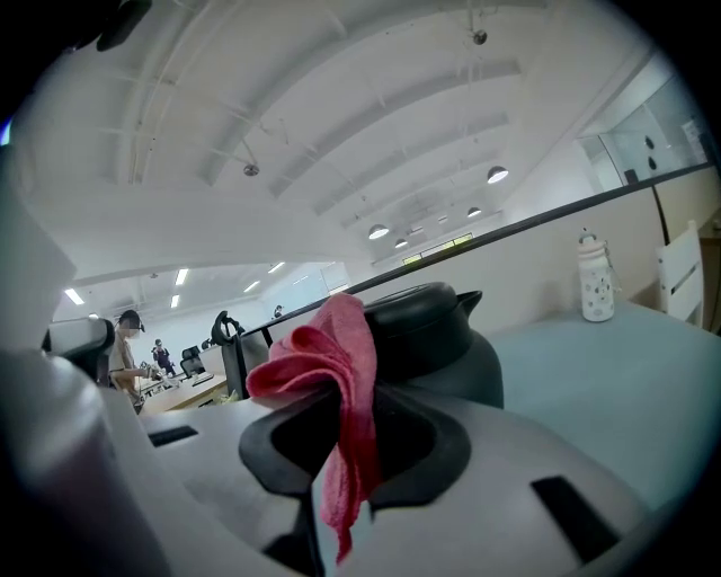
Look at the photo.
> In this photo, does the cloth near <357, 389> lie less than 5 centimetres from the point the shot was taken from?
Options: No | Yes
No
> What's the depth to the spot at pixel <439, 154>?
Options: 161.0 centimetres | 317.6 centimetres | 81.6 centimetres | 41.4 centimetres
317.6 centimetres
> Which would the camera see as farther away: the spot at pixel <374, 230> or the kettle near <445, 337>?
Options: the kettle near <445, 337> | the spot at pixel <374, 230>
the spot at pixel <374, 230>
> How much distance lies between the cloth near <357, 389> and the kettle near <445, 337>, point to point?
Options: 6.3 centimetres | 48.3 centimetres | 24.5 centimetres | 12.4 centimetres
6.3 centimetres
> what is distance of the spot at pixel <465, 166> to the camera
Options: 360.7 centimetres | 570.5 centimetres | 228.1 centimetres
360.7 centimetres
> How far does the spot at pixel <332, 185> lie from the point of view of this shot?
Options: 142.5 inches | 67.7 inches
142.5 inches
